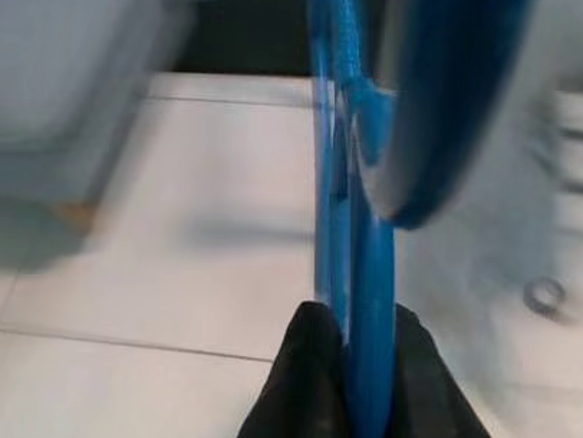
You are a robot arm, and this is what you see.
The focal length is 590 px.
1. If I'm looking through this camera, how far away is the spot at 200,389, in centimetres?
83.2
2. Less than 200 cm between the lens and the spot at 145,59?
yes
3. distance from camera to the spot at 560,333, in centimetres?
87.0
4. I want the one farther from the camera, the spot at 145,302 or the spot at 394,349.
spot at 145,302
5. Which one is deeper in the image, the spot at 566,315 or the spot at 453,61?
spot at 566,315
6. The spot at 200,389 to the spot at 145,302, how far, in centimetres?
17.0
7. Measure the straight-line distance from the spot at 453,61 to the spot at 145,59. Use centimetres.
97.4
